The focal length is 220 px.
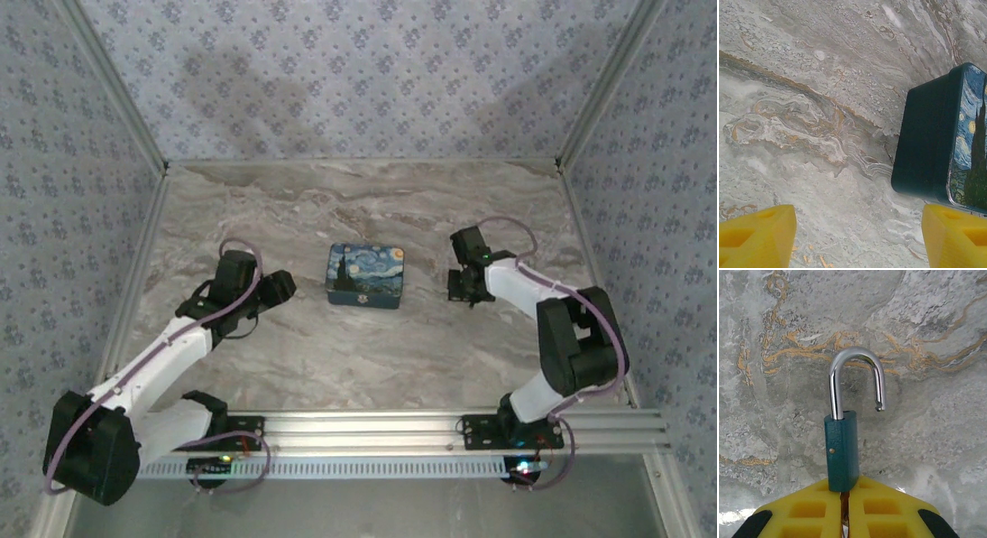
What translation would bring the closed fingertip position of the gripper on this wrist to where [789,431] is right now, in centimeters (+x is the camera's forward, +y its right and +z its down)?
(1.5, -2.9, -2.2)

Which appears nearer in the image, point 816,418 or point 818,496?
point 818,496

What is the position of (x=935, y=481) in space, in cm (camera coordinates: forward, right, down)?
(11.7, 4.4, 4.1)

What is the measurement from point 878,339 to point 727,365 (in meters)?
0.074

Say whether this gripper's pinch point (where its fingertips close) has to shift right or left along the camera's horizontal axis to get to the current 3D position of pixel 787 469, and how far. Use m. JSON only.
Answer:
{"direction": "left", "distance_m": 0.030}

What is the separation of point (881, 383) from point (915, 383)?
0.024m

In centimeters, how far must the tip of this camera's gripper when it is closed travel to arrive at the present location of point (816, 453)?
2.5

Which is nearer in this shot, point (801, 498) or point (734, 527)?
point (801, 498)

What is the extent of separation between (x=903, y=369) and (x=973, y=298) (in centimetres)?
4.8

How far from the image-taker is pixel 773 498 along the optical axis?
0.365ft

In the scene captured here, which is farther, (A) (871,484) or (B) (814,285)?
(B) (814,285)

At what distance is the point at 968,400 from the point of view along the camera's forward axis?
0.372 feet

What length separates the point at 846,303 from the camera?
10.4 cm

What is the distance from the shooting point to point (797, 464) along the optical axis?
0.110m

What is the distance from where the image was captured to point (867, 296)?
10.4 cm

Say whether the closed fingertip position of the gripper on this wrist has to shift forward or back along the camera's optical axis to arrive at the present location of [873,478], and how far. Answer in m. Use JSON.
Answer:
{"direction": "forward", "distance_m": 0.021}

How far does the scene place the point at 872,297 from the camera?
0.104m

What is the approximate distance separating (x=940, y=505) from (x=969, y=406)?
0.182ft

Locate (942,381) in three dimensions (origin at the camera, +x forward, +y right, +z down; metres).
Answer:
(0.111, 0.045, -0.011)

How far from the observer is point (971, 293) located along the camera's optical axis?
108 millimetres

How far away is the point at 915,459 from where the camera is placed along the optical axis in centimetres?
11.5

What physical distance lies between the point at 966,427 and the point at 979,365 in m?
0.032

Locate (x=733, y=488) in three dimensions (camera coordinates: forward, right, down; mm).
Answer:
(109, -62, 44)

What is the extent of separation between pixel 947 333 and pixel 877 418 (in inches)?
2.14

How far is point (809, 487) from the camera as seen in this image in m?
0.079
